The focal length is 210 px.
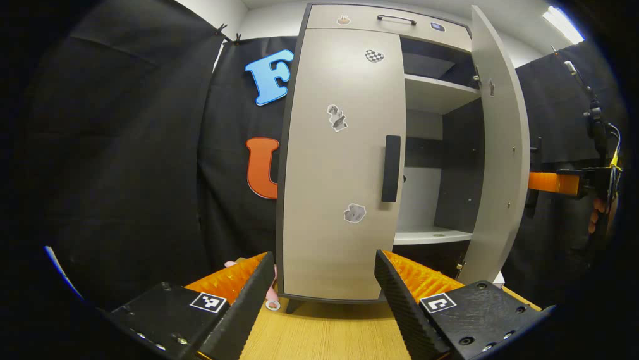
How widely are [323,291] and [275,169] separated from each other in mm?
593

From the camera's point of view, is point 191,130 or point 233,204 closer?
point 191,130

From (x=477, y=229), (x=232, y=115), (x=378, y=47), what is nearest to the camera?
(x=378, y=47)

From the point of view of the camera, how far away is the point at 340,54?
1.203 ft

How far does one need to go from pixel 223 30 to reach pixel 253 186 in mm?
974

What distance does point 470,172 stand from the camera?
1.516ft

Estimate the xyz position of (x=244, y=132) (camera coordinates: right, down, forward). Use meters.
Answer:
(-0.350, -0.242, 0.864)

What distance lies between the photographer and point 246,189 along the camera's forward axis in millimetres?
882

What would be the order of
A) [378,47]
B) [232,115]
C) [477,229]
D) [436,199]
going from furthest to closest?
[232,115] > [436,199] > [477,229] > [378,47]

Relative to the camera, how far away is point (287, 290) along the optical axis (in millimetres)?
447

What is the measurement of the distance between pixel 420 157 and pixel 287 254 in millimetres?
557

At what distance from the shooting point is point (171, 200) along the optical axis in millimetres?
665

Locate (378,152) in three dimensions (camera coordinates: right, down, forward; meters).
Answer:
(0.116, -0.060, 0.382)

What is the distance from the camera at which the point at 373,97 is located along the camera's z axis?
0.370 m

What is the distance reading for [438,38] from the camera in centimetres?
33.2

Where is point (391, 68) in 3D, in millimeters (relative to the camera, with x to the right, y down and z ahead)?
(155, -275, 357)

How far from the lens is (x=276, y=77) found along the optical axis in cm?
82.4

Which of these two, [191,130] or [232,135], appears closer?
[191,130]

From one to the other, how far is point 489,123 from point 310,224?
515mm

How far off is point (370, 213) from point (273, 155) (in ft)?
1.904

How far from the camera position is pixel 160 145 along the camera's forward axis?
0.586 metres

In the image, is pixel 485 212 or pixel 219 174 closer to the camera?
pixel 485 212

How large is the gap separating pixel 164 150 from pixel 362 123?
0.727m
